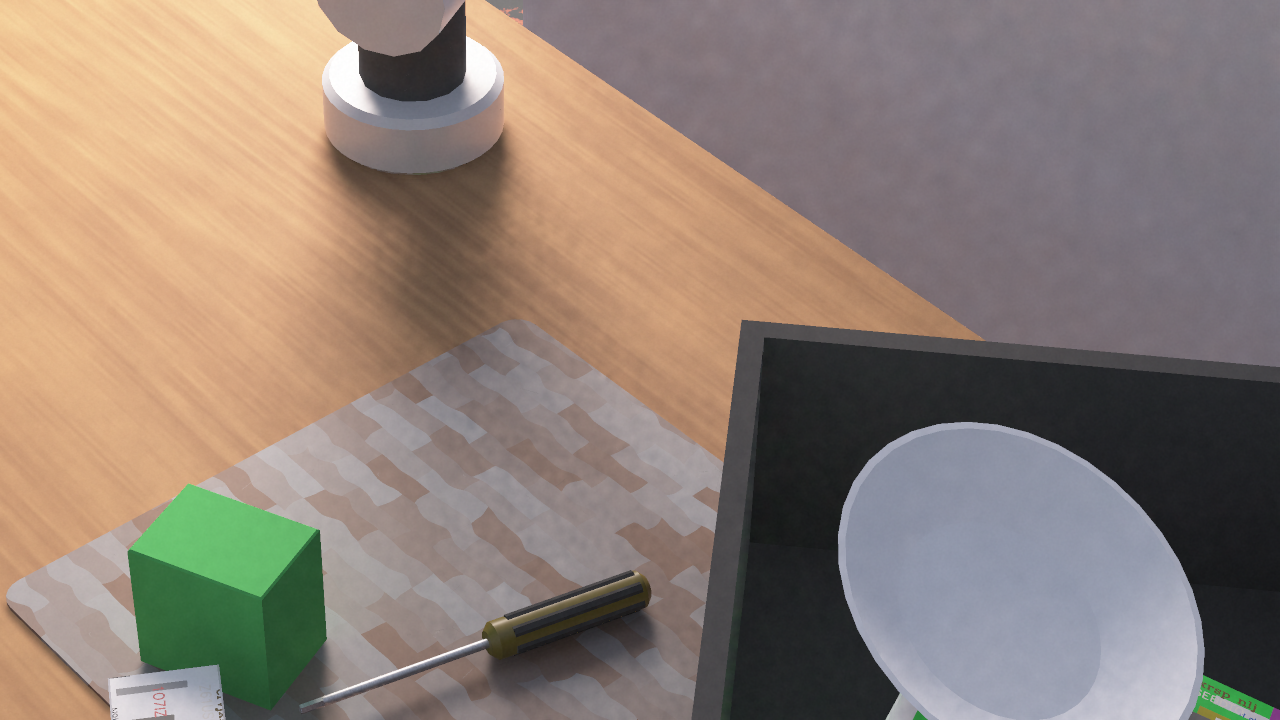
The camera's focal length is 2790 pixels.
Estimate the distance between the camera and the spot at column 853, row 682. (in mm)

~1167 mm.

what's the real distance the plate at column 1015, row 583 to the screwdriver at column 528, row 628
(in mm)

~217 mm.

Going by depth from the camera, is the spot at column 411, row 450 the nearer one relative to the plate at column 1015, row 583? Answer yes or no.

No.

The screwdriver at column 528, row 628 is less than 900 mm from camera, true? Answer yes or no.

No.

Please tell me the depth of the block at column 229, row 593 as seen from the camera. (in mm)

~1114 mm.

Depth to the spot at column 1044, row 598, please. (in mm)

~1067 mm.

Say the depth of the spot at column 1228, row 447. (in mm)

~1167 mm.

